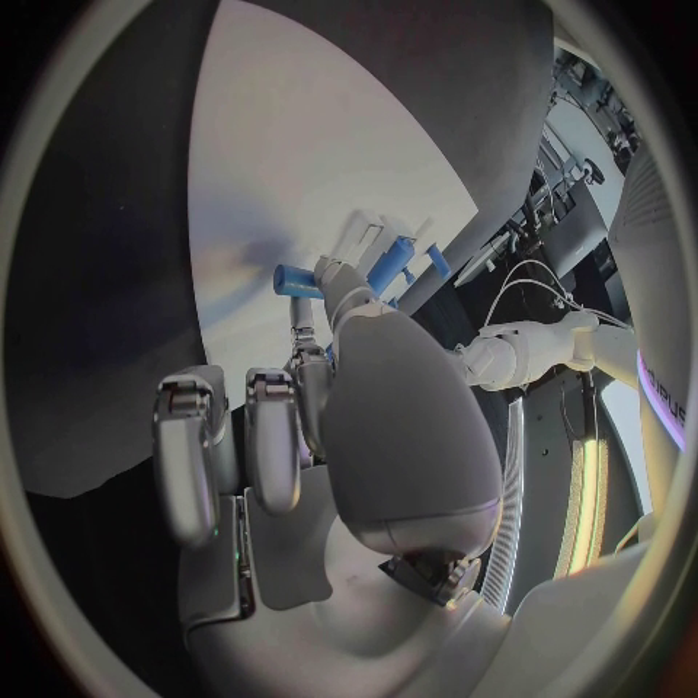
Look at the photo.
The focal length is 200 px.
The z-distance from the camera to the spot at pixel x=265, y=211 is 8.9 centimetres.
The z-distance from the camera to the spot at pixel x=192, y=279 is 8.9 centimetres.
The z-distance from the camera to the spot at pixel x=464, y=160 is 13.9 centimetres.
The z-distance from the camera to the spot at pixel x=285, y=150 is 6.9 centimetres.
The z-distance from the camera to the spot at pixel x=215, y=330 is 13.5 centimetres.
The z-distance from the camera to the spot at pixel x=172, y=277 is 8.0 centimetres.
